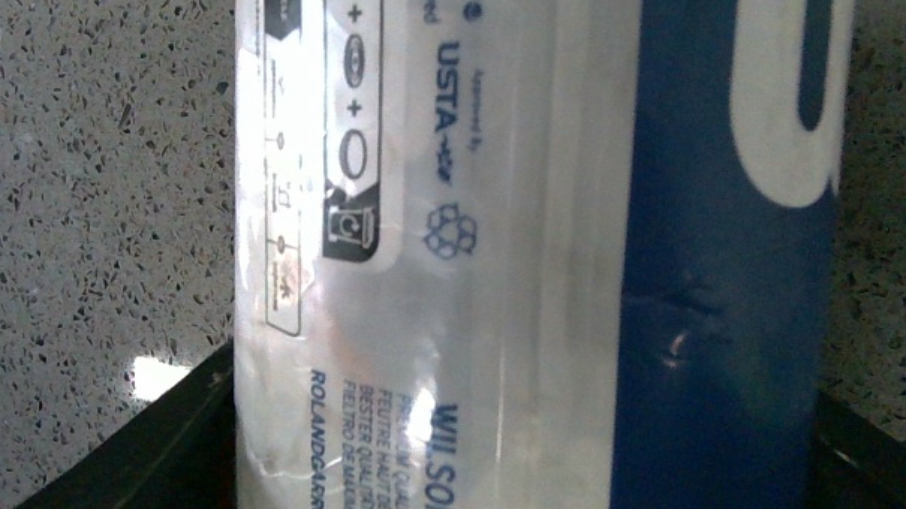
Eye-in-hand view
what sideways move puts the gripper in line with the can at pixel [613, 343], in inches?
0.4 in to the right
